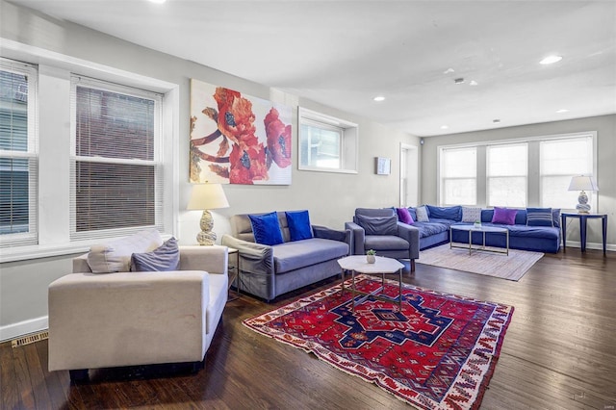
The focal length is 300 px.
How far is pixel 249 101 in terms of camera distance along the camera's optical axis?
3873 mm

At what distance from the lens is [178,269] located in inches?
97.7

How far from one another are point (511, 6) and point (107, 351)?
3.73m

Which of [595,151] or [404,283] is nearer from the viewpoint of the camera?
[404,283]

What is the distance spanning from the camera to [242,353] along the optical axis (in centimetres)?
212

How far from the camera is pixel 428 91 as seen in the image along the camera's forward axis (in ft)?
14.1

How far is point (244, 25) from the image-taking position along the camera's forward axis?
2.60 m

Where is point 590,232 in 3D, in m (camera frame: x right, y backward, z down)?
(5.50, -5.78, 0.53)

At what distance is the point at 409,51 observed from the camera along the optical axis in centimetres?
306

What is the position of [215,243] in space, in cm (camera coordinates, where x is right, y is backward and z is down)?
(-107, -342, 45)

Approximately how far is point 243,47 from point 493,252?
209 inches

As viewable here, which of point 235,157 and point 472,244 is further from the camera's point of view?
point 472,244

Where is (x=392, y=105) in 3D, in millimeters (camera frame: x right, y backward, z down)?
(1411, -4969, -1669)

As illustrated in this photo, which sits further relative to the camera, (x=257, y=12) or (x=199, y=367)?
(x=257, y=12)

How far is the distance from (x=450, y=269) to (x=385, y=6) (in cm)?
352

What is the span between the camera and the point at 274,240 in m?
3.67

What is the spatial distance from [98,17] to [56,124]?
0.97m

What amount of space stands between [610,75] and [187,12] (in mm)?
4925

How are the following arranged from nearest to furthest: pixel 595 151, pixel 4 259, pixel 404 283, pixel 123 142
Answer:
pixel 4 259 < pixel 123 142 < pixel 404 283 < pixel 595 151

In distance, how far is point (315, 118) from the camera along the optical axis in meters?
4.96

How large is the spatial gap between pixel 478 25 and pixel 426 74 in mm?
1087

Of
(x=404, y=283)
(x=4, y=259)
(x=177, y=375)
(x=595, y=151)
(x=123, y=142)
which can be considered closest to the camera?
(x=177, y=375)

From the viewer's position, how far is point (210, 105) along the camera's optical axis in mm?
3477
